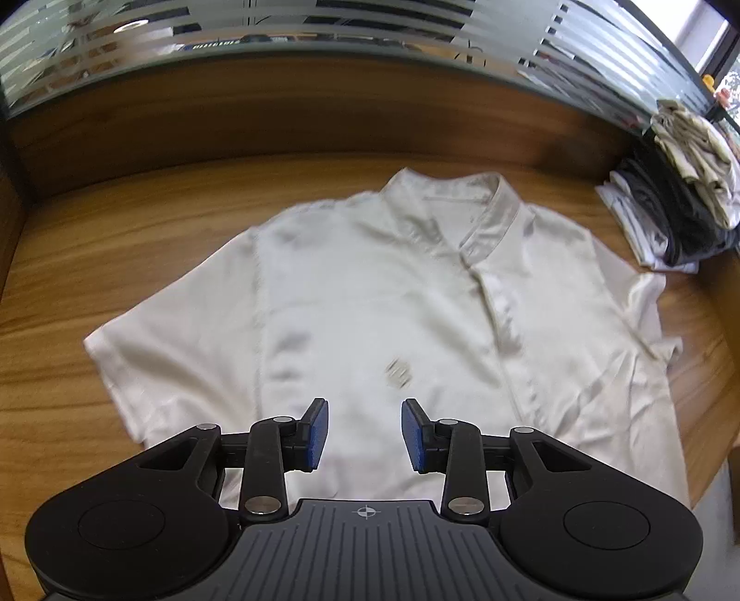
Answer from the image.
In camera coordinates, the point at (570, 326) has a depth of 32.5 cm.
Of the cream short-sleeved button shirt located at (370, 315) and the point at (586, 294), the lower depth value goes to the cream short-sleeved button shirt located at (370, 315).
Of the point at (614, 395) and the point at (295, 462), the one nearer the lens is the point at (295, 462).
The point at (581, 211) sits 44.5 cm from the camera.
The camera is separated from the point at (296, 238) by 29.6 cm.
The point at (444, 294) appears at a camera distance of 30.7 cm.
